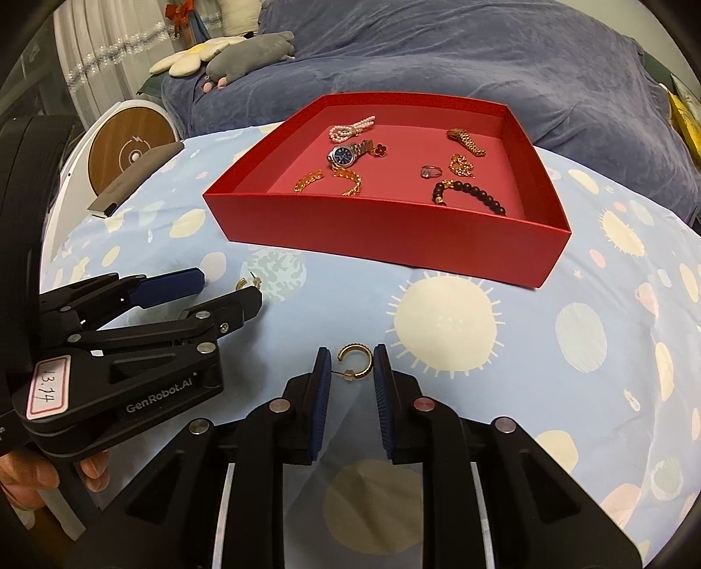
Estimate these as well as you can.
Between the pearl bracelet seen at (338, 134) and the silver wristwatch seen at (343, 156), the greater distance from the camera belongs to the pearl bracelet.
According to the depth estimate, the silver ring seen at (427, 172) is twenty-two centimetres from the camera.
